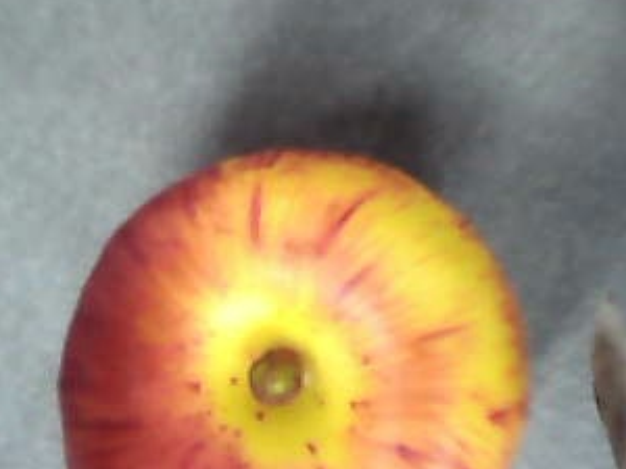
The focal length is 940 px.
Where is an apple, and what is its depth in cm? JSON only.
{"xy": [295, 374], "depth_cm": 13.1}
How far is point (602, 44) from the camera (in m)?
0.186
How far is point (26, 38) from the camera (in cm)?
19.3
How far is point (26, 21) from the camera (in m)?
0.193
